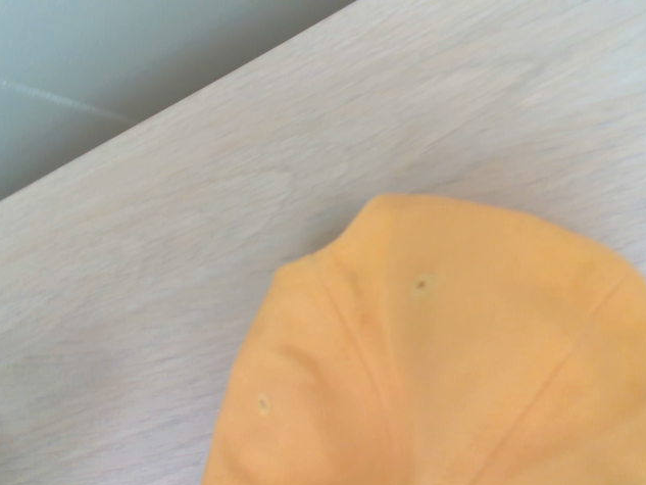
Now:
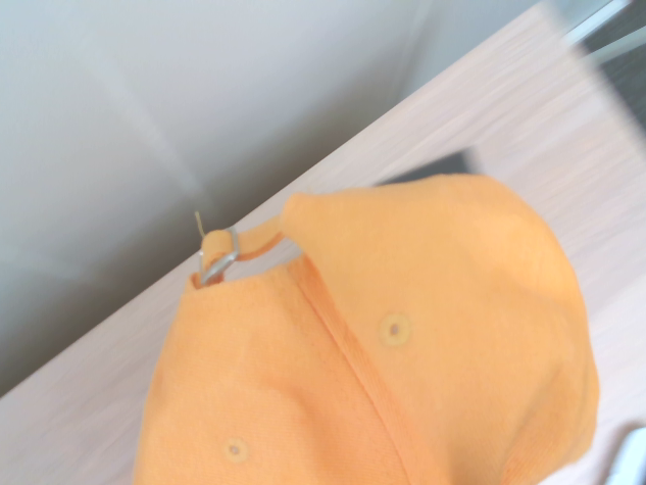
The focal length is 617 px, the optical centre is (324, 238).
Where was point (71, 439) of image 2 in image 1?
[368, 126]
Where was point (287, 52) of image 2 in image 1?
out of view
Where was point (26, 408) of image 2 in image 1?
[310, 70]
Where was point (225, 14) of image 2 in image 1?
out of view
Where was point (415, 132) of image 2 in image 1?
out of view
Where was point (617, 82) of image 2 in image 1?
out of view
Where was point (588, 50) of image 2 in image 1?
out of view
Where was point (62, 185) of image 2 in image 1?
out of view
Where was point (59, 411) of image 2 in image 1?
[357, 82]
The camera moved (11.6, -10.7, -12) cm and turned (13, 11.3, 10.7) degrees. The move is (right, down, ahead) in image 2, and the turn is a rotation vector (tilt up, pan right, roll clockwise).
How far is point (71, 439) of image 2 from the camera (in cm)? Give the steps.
In image 1: (368, 126)
Lens distortion: small
Corrected for the turn = (368, 126) rotated by (-13, -11.3, -10.7) degrees = (238, 272)
Shift in x = 238 - 71 = 167 px
Pixels from centre = 238 - 324 = -86 px
Depth = (focal length * move right - pixels from centre * move ahead) / shift = (617 * 11.6 - (-86) * (-12)) / 167 = (7157.2 - 1032) / 167 = 6125.2 / 167 = 36.7 cm
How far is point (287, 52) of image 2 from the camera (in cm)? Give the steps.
In image 1: out of view, so can't triangulate
Depth ~ 40.5 cm
